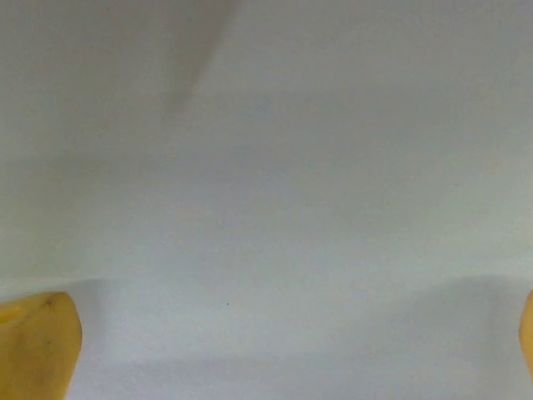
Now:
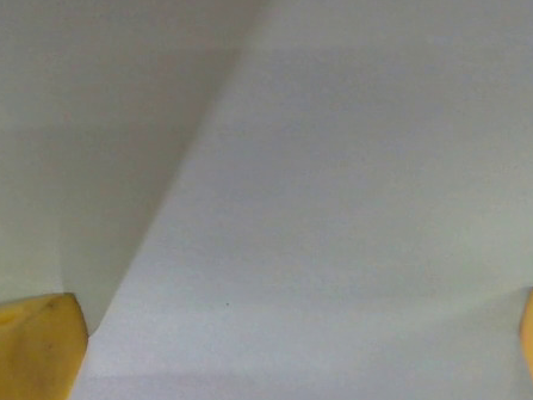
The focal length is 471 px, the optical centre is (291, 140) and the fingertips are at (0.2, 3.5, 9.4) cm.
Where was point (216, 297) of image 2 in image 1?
[208, 292]
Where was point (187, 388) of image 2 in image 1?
[178, 373]
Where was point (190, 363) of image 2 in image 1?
[179, 350]
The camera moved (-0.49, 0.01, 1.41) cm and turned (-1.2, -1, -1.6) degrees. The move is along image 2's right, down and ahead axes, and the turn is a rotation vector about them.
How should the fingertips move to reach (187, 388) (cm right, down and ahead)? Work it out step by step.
Same point in image 1: (178, 373)
Lens distortion: small
Corrected for the turn = (178, 373) rotated by (1.2, 1, 1.6) degrees = (182, 357)
Disparity in y = 357 − 388 = -31 px
Pixels from centre = 357 − 140 = 217 px
Depth = (focal length × move down − pixels from centre × move ahead) / disparity = (471 × 0.01 − 217 × 1.41) / (-31) = (4.71 − 305.97) / (-31) = -301.26 / (-31) = 9.7 cm
Right of the camera = (x − centre x) × depth / focal length = (187 − 291) × 9.7 / 471 = -2.1 cm
Down from the camera = (y − centre y) × depth / focal length = (388 − 140) × 9.7 / 471 = 5.1 cm
From the fingertips = (right, down, depth) − fingertips = (-2.1, 5.1, 9.7) − (0.2, 3.5, 9.4) = (-2.3, 1.6, 0.3) cm
Between the fingers? maybe
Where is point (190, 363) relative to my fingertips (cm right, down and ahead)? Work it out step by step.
Same point in image 1: (179, 350)
Lens distortion: small
Corrected for the turn = (179, 350) rotated by (1.2, 1, 1.6) degrees = (183, 334)
Disparity in y = 334 − 363 = -29 px
Pixels from centre = 334 − 140 = 194 px
Depth = (focal length × move down − pixels from centre × move ahead) / disparity = (471 × 0.01 − 194 × 1.41) / (-29) = (4.71 − 273.54) / (-29) = -268.83 / (-29) = 9.3 cm
Right of the camera = (x − centre x) × depth / focal length = (190 − 291) × 9.3 / 471 = -2.0 cm
Down from the camera = (y − centre y) × depth / focal length = (363 − 140) × 9.3 / 471 = 4.4 cm
From the fingertips = (right, down, depth) − fingertips = (-2.0, 4.4, 9.3) − (0.2, 3.5, 9.4) = (-2.2, 0.9, -0.1) cm
Between the fingers? maybe
